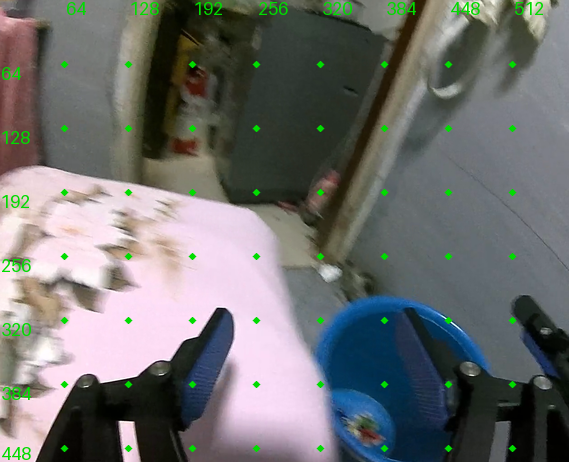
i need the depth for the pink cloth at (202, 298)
Approx. 20 cm.
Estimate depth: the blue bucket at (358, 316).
Approx. 37 cm.
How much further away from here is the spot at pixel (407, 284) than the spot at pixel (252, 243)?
Approx. 54 cm.
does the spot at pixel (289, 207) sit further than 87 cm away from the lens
Yes.
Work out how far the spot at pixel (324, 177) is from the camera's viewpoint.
Approx. 119 cm.
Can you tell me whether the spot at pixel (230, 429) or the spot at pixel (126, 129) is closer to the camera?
The spot at pixel (230, 429).
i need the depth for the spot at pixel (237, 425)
Approx. 14 cm.
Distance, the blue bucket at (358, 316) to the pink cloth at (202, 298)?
Approx. 25 cm.
